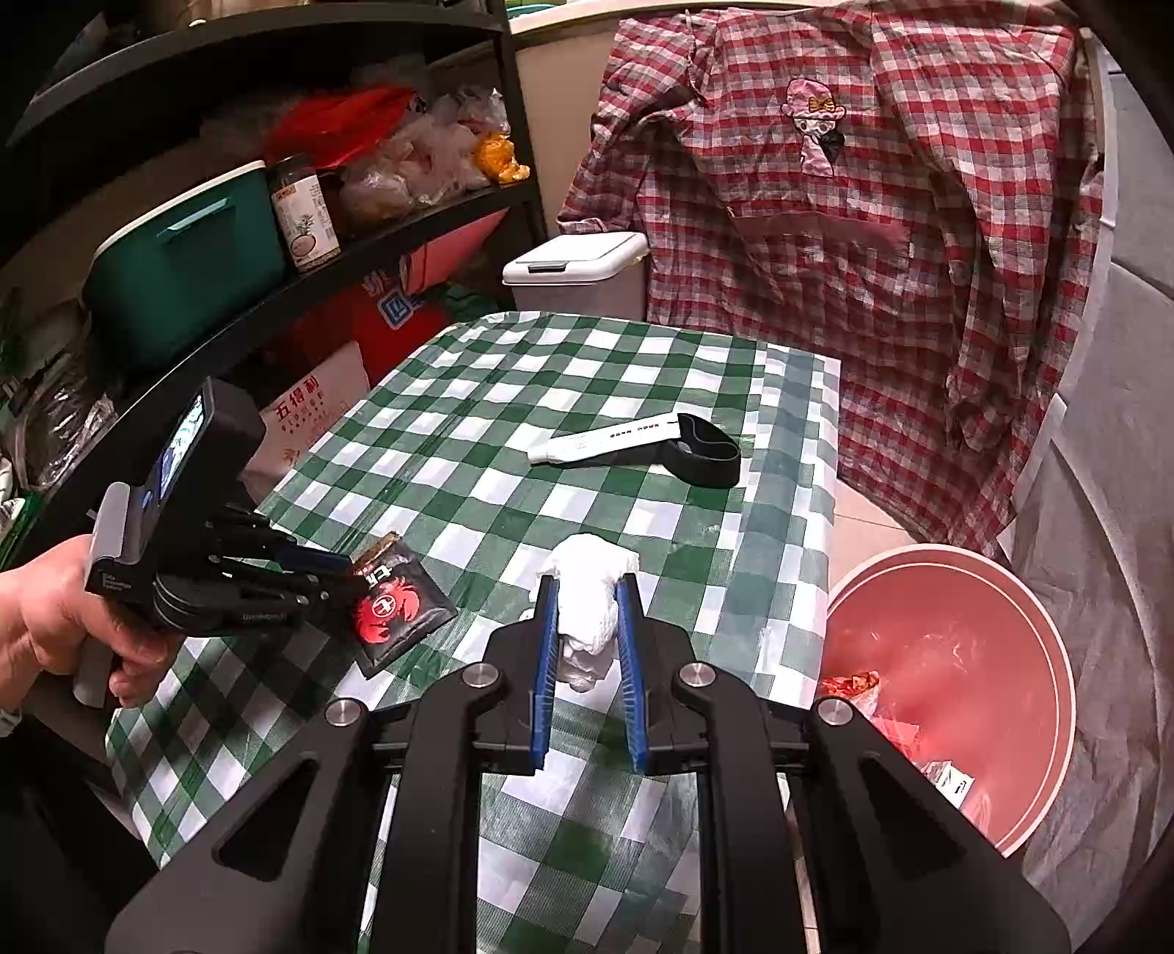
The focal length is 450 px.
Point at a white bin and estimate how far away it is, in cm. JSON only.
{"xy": [572, 273], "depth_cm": 61.7}
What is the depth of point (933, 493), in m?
0.526
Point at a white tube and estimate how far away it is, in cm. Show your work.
Pixel: (658, 428)
Edge pixels: (528, 457), (678, 424)
Apparent span = √((678 - 528)² + (457 - 424)²) = 154 px
Real span ≈ 11.5 cm
Depth = focal length × real span / apparent span = 450 × 11.5 / 154 = 33.6 cm
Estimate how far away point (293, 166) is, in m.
0.346
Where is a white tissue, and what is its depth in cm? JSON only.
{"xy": [585, 564], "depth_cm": 12.9}
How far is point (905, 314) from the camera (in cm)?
45.2
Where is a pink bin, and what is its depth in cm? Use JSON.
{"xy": [943, 630], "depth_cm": 28.9}
